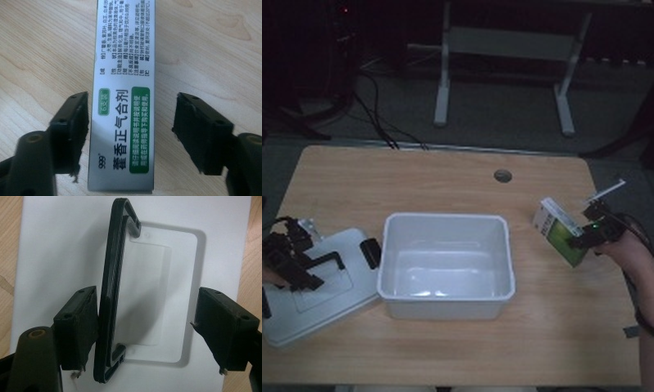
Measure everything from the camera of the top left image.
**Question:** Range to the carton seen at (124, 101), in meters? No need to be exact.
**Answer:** 0.10 meters

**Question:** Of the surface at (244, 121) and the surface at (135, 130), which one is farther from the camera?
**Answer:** The surface at (244, 121)

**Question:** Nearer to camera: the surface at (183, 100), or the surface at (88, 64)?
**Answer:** The surface at (183, 100)

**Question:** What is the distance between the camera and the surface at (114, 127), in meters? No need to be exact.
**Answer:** 0.09 meters

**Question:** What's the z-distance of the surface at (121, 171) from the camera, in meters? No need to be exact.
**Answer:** 0.09 meters

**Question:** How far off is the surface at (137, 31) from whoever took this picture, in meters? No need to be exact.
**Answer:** 0.09 meters

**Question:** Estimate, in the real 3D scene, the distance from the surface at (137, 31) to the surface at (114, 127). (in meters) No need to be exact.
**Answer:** 0.05 meters

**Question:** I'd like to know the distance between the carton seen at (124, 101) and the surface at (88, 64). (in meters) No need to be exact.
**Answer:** 0.09 meters

